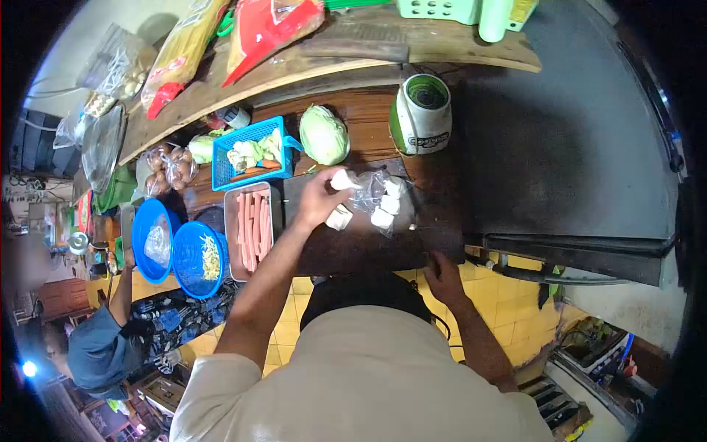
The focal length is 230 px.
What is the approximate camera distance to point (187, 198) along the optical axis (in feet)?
2.32

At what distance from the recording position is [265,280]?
0.38 m

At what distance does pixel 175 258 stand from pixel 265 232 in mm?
348

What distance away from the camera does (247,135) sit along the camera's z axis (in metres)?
0.61

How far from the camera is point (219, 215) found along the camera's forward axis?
68.4 centimetres

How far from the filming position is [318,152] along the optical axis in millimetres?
573

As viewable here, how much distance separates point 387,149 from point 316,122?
0.22 m

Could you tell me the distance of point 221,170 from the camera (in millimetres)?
609

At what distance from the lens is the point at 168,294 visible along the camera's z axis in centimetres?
83.7

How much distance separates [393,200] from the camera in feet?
1.88

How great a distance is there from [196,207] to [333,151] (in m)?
0.56

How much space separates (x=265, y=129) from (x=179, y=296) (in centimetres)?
90.5

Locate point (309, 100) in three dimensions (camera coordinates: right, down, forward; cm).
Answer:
(-12.7, -43.9, 65.2)

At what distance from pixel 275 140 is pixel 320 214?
0.31 metres

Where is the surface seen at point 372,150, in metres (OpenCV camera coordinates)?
(0.072, -0.241, 0.629)

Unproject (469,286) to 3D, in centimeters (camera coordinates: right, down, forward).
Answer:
(86.5, 37.8, 140.6)

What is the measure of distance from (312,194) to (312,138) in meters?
0.22

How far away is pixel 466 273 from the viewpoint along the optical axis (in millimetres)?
1390
